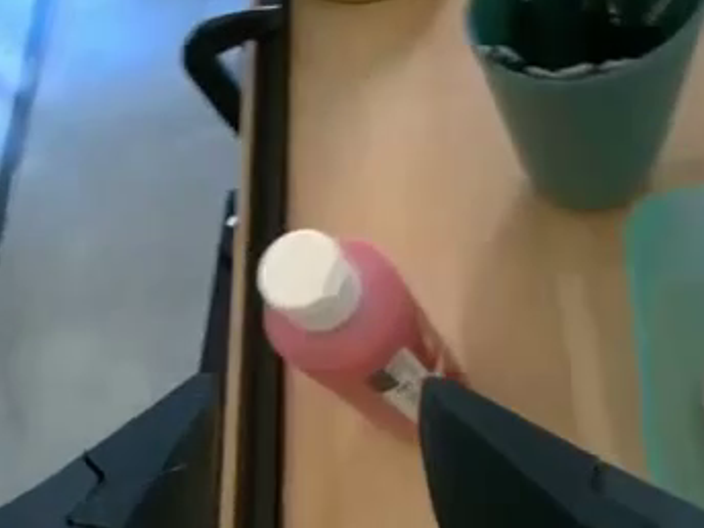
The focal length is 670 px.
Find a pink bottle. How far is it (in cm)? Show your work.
Pixel: (353, 334)
Edge pixels: (316, 379), (393, 268)
Apparent span = √((393 − 316)² + (379 − 268)²) = 135 px
True span ≈ 4.6 cm
Depth = focal length × true span / apparent span = 670 × 4.6 / 135 = 22.8 cm
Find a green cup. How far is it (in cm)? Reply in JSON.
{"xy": [588, 121], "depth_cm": 25.7}
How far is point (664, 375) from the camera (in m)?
0.29
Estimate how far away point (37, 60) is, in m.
2.21
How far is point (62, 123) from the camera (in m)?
2.01
